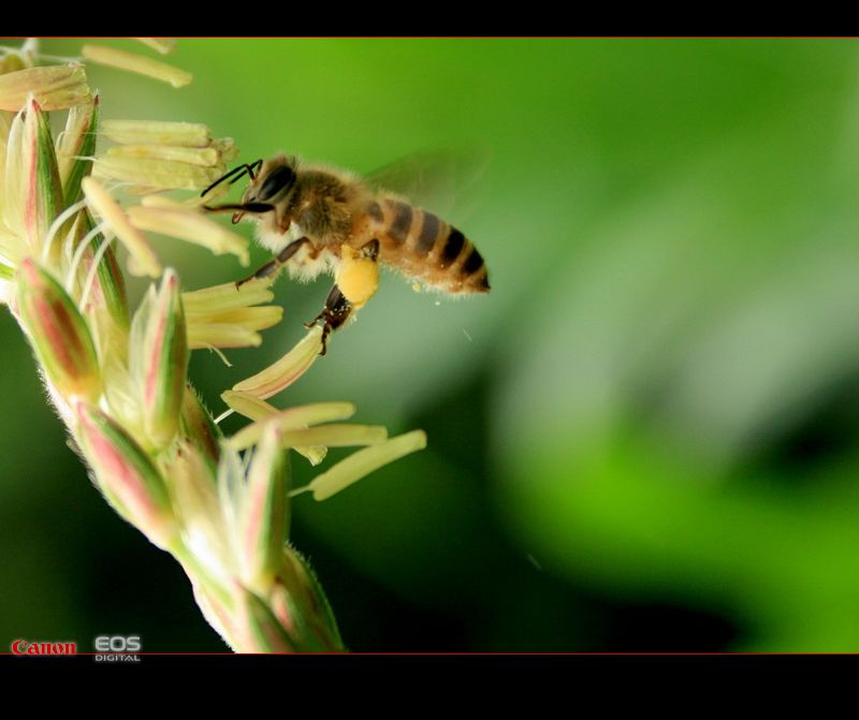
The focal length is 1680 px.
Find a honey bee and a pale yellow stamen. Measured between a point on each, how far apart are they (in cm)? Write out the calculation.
Honey bee: at (348, 234), depth ≈ 8.6 cm
Pale yellow stamen: at (156, 173), depth ≈ 7.5 cm
Difference in the image plane ≈ 0.8 cm
Depth difference = 8.6 − 7.5 = 1.1 cm
Straight-line distance = √(difference in the image plane² + depth difference²) = √(0.8² + 1.1²) = 1.4 cm
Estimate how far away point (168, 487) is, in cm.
6.5
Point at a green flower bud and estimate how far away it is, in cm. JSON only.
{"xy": [161, 360], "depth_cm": 6.4}
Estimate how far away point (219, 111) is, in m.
0.11
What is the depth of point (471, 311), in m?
0.10
